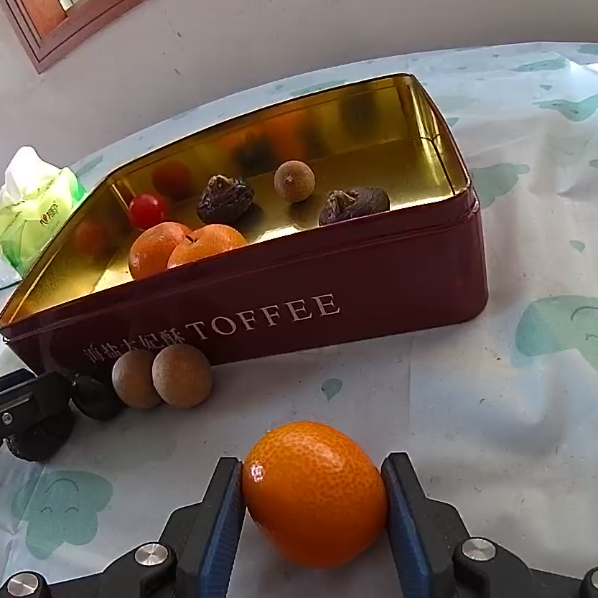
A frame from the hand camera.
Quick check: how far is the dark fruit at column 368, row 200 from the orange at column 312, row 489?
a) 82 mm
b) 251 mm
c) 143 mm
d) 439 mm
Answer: c) 143 mm
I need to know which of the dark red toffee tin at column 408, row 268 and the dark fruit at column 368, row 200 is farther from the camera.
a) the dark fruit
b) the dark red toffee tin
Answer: a) the dark fruit
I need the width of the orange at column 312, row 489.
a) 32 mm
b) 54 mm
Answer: a) 32 mm
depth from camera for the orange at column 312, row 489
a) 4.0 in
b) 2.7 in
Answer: a) 4.0 in
